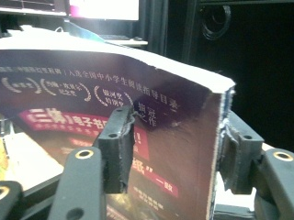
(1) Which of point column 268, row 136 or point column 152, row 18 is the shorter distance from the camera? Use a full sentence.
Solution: Of point column 268, row 136 and point column 152, row 18, the one in front from the camera's view is point column 268, row 136.
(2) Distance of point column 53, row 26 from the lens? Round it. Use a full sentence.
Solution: The camera sees point column 53, row 26 at a depth of 1.8m.
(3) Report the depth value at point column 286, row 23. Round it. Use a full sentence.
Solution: In this image, the depth of point column 286, row 23 is roughly 1.1m.
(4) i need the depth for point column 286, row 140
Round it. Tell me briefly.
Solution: The depth of point column 286, row 140 is 1.2m.
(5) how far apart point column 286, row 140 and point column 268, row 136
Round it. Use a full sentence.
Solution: Taking depth into account, point column 286, row 140 and point column 268, row 136 are 0.1m apart.
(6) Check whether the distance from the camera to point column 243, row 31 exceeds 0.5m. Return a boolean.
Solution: True
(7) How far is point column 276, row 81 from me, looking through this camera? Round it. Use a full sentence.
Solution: The image puts point column 276, row 81 at a depth of 1.2m.
